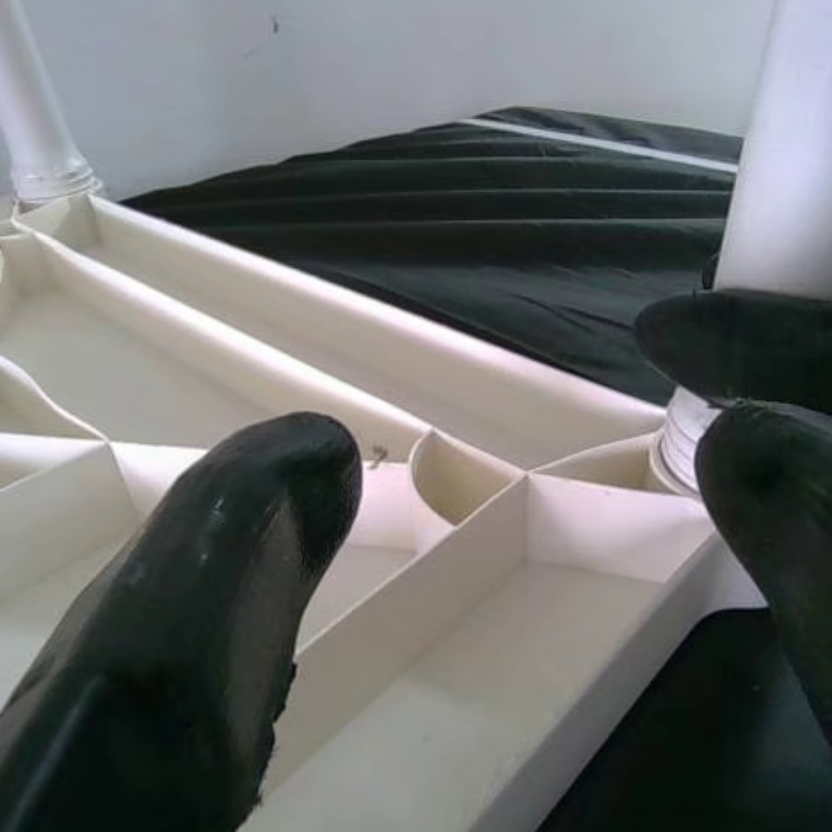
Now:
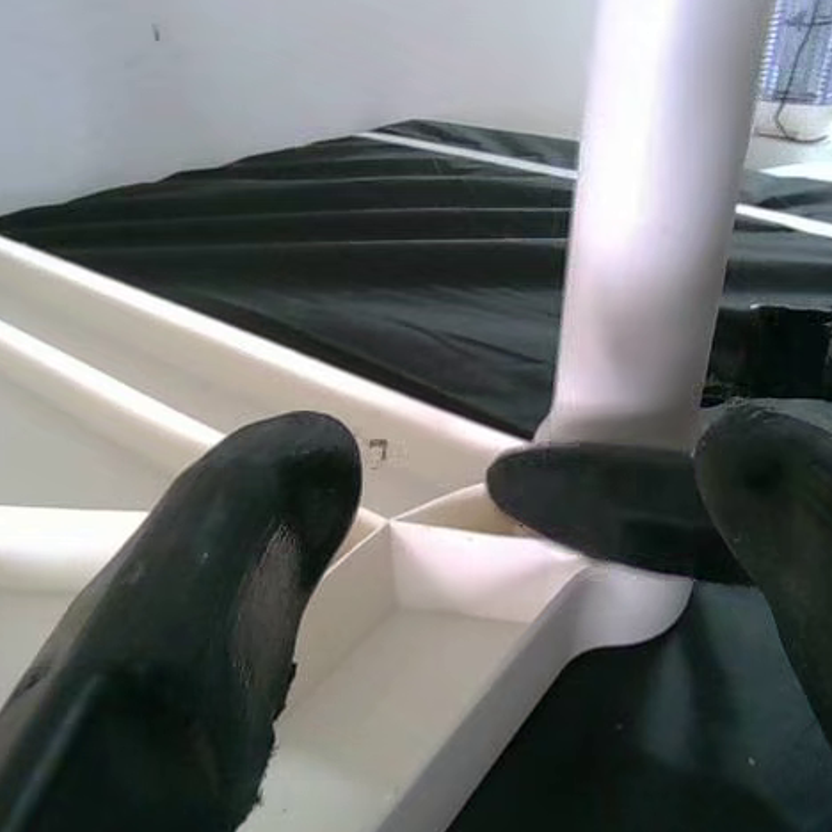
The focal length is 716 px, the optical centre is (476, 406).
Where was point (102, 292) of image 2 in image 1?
[236, 261]
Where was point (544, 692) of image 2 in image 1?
[678, 650]
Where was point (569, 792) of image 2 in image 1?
[706, 748]
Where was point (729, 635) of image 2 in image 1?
out of view
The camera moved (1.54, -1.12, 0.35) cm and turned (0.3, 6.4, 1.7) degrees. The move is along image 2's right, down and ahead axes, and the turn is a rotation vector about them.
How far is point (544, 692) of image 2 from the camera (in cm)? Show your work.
Same point in image 1: (678, 650)
Lens distortion: small
Corrected for the turn = (678, 650) rotated by (-0.3, -6.4, -1.7) degrees = (601, 643)
Shift in x = 601 − 544 = 57 px
Pixels from centre = 601 − 476 = 125 px
Depth = (focal length × move right − pixels from centre × move ahead) ÷ shift = (716 × 1.54 − 125 × 0.35) ÷ 57 = (1102.64 − 43.75) ÷ 57 = 1058.89 ÷ 57 = 18.6 cm
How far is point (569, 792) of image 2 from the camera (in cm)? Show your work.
Same point in image 1: (706, 748)
Lens distortion: small
Corrected for the turn = (706, 748) rotated by (-0.3, -6.4, -1.7) degrees = (631, 737)
Shift in x = 631 − 569 = 62 px
Pixels from centre = 631 − 476 = 155 px
Depth = (focal length × move right − pixels from centre × move ahead) ÷ shift = (716 × 1.54 − 155 × 0.35) ÷ 62 = (1102.64 − 54.25) ÷ 62 = 1048.39 ÷ 62 = 16.9 cm
